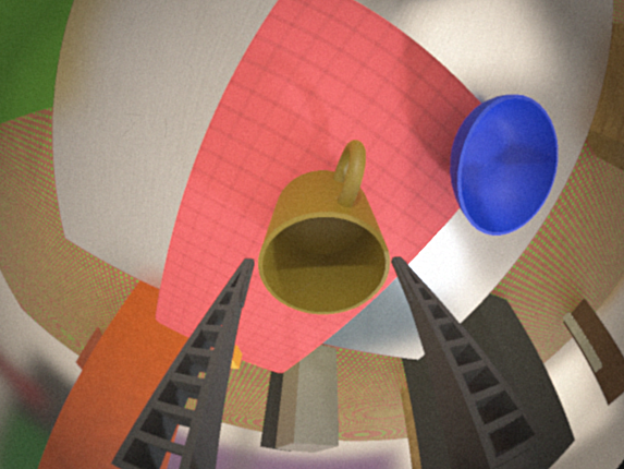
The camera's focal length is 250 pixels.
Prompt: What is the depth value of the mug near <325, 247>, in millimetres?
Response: 238 millimetres

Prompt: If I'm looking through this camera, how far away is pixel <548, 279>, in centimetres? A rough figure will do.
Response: 123 centimetres

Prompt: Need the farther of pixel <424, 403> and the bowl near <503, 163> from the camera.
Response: pixel <424, 403>

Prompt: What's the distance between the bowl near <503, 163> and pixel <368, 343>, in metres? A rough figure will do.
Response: 0.29 metres

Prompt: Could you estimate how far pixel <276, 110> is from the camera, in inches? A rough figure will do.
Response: 7 inches

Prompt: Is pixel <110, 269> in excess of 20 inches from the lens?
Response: yep

